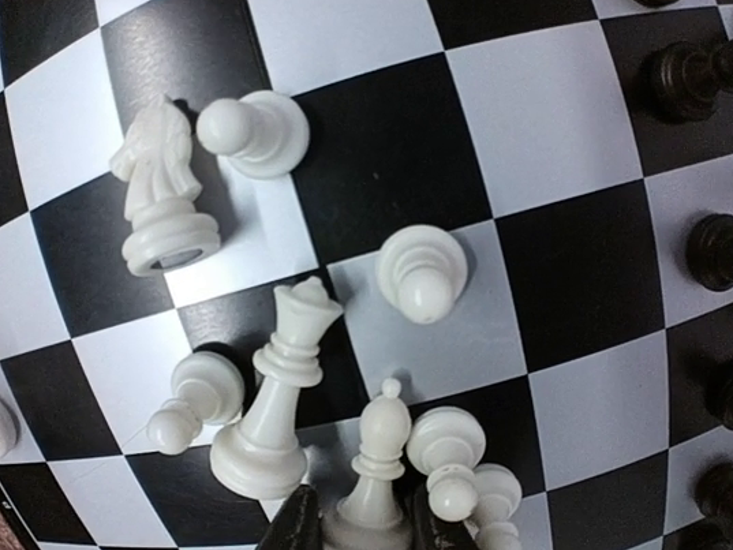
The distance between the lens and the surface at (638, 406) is 0.088 m.
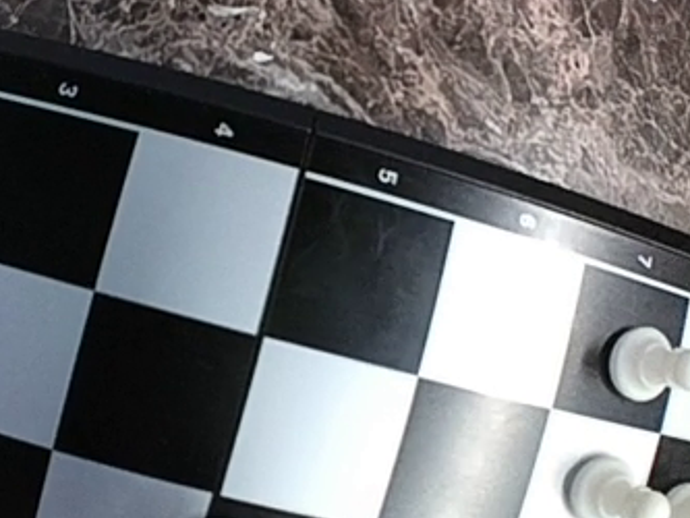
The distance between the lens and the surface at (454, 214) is 0.143 m.
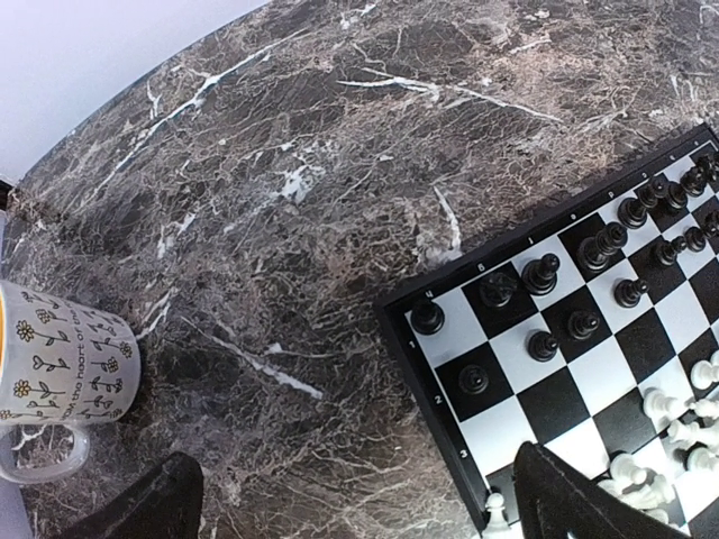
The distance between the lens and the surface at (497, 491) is 0.164 m.
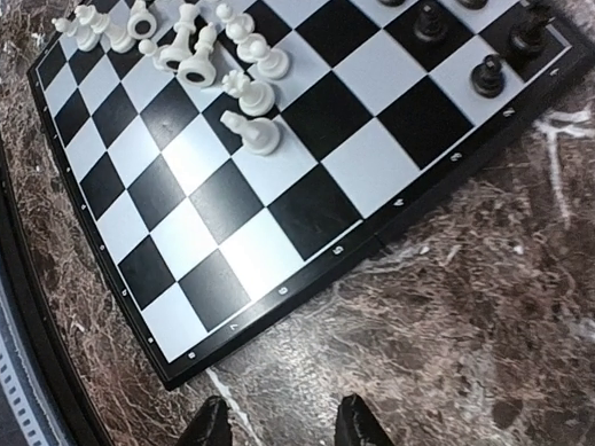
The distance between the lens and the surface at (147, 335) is 0.203 m.
